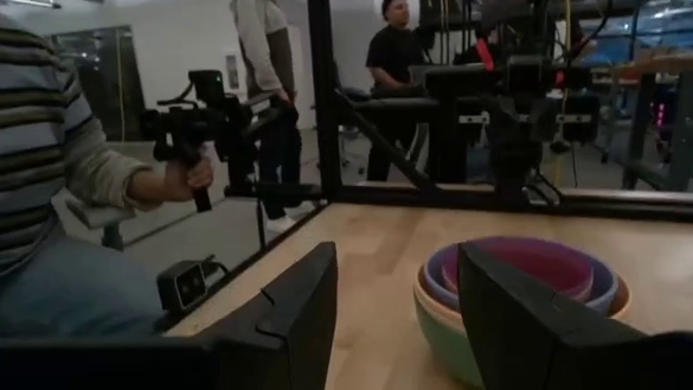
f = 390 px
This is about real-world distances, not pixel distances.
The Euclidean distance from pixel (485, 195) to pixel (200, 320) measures 0.55 m.
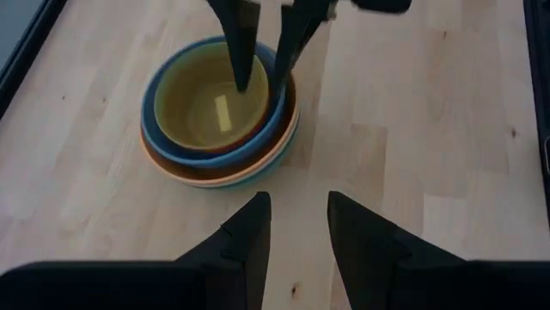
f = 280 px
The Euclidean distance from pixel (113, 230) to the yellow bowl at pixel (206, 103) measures 0.19 m.
